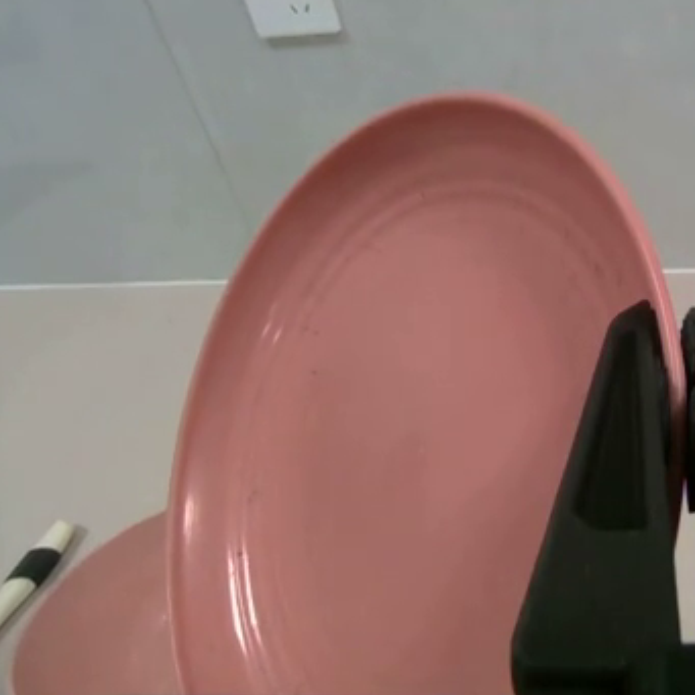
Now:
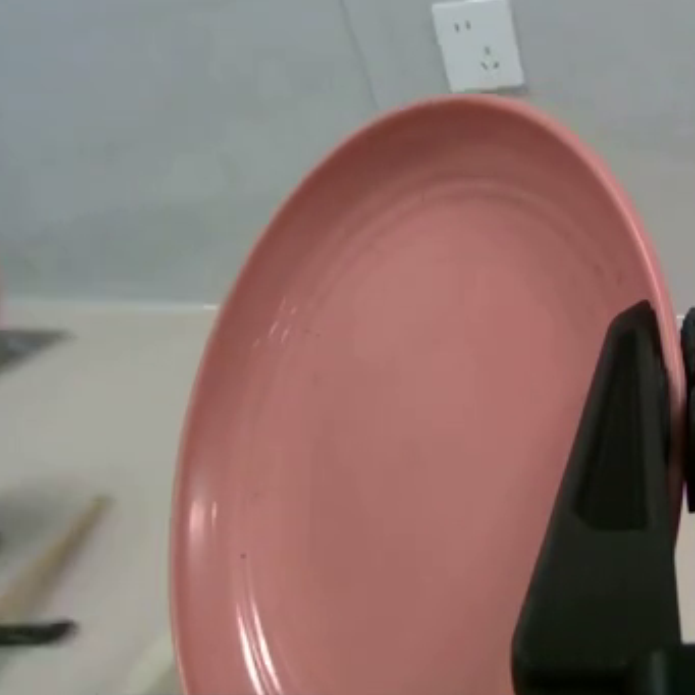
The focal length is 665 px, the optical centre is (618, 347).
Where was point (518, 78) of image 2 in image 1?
[334, 23]
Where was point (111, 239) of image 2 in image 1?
out of view
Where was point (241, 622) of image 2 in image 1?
moved
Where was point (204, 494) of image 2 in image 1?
moved
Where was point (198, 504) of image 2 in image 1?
moved
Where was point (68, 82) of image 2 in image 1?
out of view
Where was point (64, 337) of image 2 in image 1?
out of view
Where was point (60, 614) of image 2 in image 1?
out of view
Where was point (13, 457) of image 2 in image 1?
out of view
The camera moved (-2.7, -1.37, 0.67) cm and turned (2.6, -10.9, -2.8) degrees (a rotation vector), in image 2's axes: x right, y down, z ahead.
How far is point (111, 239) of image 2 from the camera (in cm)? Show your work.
Match in image 1: out of view, so can't triangulate
Depth by eye: about 95.4 cm
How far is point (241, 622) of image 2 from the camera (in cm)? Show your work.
Match in image 1: it moved, so can't triangulate
Depth by eye: about 17.2 cm
